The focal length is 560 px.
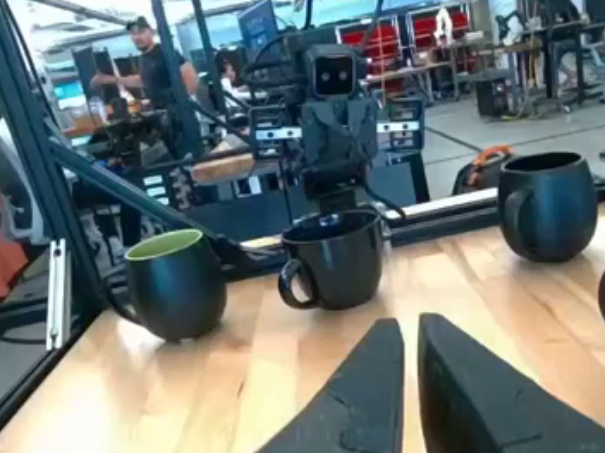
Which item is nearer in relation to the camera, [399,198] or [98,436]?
[98,436]

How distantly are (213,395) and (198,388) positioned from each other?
26 mm

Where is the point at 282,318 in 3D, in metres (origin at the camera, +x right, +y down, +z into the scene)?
(-0.021, 0.103, 0.632)

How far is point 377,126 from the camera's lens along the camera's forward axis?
0.595 m

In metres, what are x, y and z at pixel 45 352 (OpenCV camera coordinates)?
(-0.298, 0.148, 0.677)

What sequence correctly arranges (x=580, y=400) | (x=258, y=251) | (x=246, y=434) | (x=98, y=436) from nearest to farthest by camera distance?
(x=580, y=400), (x=246, y=434), (x=98, y=436), (x=258, y=251)

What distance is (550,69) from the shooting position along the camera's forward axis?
17.387 feet

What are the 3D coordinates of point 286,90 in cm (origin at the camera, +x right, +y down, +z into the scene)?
(-1.6, -14.9, 63.2)

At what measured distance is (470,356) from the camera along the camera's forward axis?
86 mm

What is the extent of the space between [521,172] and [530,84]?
551.2cm

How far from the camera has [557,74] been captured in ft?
17.576

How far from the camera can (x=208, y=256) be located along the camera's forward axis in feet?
2.046

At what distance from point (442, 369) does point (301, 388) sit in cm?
41.3

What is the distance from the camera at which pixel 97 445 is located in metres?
0.467

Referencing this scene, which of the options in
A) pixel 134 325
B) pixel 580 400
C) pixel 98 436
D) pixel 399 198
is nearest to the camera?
pixel 580 400

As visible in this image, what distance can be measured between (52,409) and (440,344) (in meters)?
0.546

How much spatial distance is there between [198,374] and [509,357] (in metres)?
0.287

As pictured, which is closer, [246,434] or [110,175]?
[246,434]

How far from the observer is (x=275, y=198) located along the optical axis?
6.908 ft

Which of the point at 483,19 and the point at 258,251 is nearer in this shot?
the point at 258,251

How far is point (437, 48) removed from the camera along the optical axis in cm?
545.4

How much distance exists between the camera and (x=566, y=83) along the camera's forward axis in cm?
548.0

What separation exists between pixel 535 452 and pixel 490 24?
5911 millimetres
